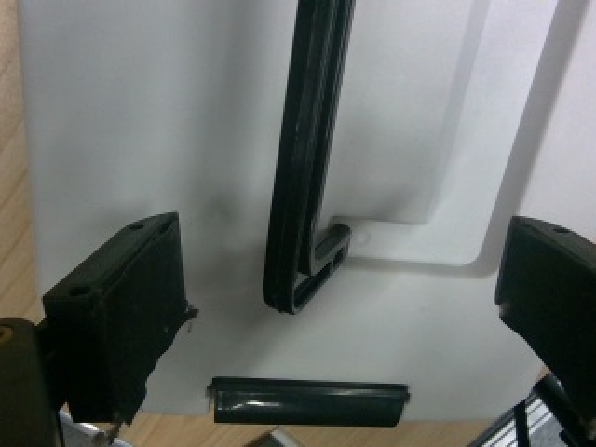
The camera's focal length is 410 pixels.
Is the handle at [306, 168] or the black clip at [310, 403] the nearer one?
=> handle
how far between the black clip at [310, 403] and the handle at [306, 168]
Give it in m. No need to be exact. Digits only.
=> 0.10
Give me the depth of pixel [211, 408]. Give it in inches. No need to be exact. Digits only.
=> 6
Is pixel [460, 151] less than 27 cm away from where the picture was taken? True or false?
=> true
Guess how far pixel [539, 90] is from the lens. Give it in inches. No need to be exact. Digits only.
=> 5
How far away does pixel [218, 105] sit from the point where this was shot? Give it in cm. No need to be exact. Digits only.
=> 11
